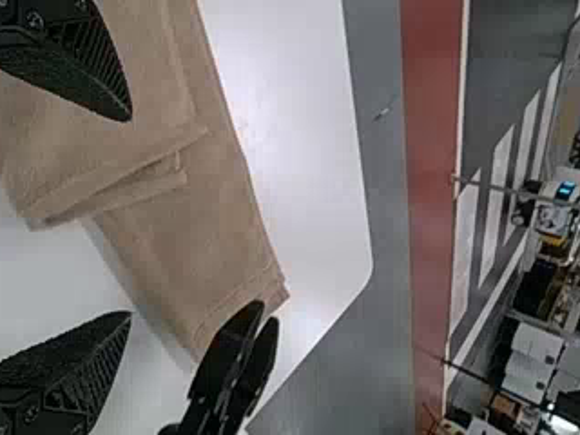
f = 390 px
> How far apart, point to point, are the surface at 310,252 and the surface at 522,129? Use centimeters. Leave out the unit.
527.3
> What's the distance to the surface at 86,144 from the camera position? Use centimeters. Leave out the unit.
31.3
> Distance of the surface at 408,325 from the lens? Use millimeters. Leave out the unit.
3707
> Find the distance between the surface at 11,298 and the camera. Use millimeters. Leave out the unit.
310
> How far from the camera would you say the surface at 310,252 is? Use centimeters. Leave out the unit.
60.4
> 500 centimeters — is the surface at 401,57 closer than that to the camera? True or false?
true
